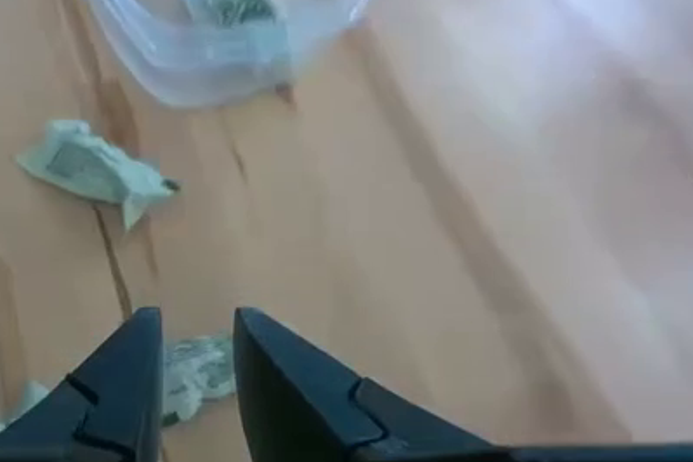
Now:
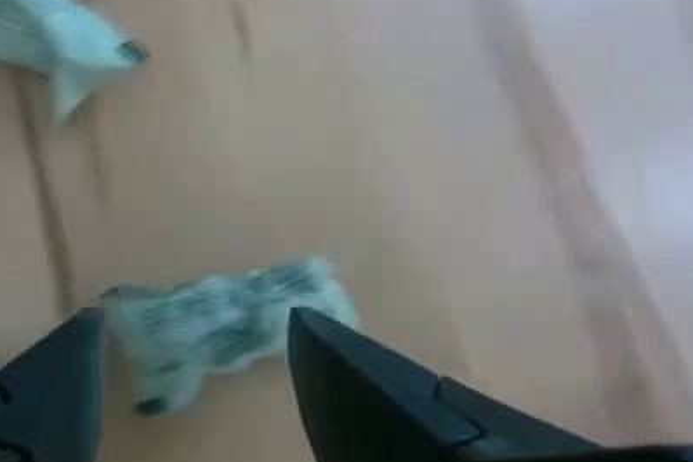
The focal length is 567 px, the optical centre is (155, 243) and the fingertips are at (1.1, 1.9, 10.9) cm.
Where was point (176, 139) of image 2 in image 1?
[203, 240]
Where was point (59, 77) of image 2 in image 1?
[127, 204]
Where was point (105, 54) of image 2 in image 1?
[154, 188]
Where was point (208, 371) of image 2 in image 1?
[204, 393]
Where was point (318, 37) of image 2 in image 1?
[293, 169]
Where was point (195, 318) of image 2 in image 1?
[192, 357]
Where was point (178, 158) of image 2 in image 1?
[205, 252]
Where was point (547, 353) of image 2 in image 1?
[482, 368]
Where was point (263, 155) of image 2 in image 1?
[262, 247]
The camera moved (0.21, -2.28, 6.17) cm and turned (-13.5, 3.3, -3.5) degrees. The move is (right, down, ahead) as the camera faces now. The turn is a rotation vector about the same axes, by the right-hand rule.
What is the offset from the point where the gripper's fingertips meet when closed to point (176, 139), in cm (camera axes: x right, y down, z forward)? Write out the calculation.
In image 1: (203, 240)
Lens distortion: small
Without the rotation = (203, 240) rotated by (13.5, -3.3, 3.5) degrees = (175, 106)
Parallax in y = 106 - 139 = -33 px
Pixels from centre = 106 - 243 = -137 px
Depth = (focal length × move down - pixels from centre × move ahead) / parallax = (567 × (-2.28) - (-137) × 6.17) / (-33) = (-1292.76 - (-845.29)) / (-33) = -447.47 / (-33) = 13.6 cm
Right of the camera = (x - centre x) × depth / focal length = (176 - 155) × 13.6 / 567 = 0.5 cm
Down from the camera = (y - centre y) × depth / focal length = (139 - 243) × 13.6 / 567 = -2.5 cm
From the fingertips = (right, down, depth) - fingertips = (0.5, -2.5, 13.6) - (1.1, 1.9, 10.9) = (-0.6, -4.4, 2.7) cm
Between the fingers? no
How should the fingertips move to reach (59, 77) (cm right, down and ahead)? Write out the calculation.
In image 1: (127, 204)
Lens distortion: small
Without the rotation = (127, 204) rotated by (13.5, -3.3, 3.5) degrees = (99, 62)
Parallax in x = 99 - 59 = 40 px
Pixels from centre = 99 - 155 = -56 px
Depth = (focal length × move right - pixels from centre × move ahead) / parallax = (567 × 0.21 - (-56) × 6.17) / 40 = (119.07 - (-345.52)) / 40 = 464.59 / 40 = 11.6 cm
Right of the camera = (x - centre x) × depth / focal length = (59 - 155) × 11.6 / 567 = -2.0 cm
Down from the camera = (y - centre y) × depth / focal length = (77 - 243) × 11.6 / 567 = -3.4 cm
From the fingertips = (right, down, depth) - fingertips = (-2.0, -3.4, 11.6) - (1.1, 1.9, 10.9) = (-3.1, -5.3, 0.7) cm
Between the fingers? no
